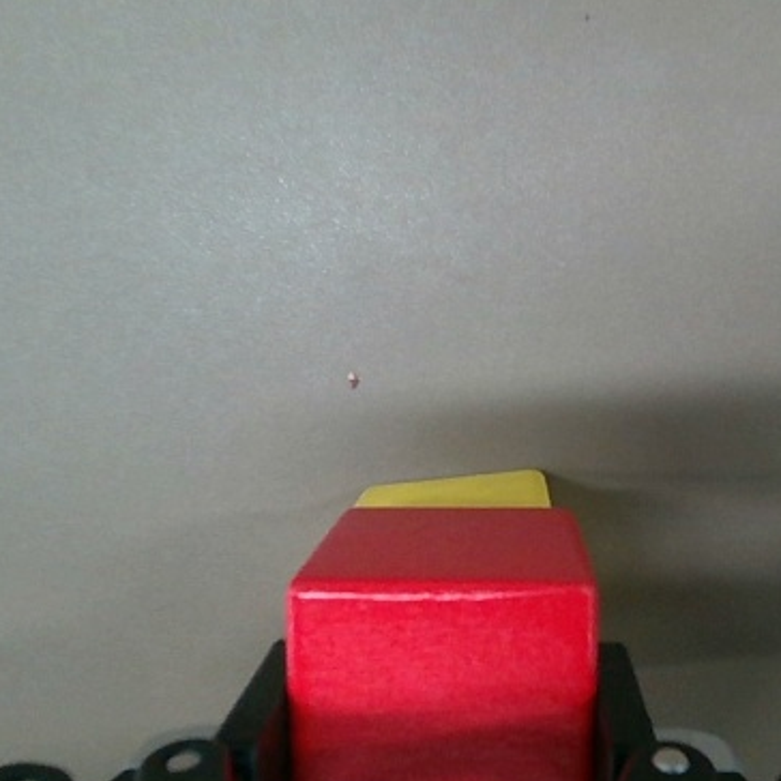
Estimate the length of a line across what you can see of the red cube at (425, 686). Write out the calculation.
Actual size: about 5.0 cm
Edge pixels: (288, 686), (595, 686)
Size in pixels = 595 - 288 = 307 px
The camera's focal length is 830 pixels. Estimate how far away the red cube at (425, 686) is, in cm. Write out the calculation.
Distance from the camera = focal length * actual size / size in pixels = 830 * 5.0 / 307 = 13.5 cm
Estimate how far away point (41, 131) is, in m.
0.219
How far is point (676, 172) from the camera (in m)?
0.222
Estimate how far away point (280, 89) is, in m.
0.219
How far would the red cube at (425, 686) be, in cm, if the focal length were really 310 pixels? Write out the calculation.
Distance from the camera = focal length * actual size / size in pixels = 310 * 5.0 / 307 = 5.0 cm
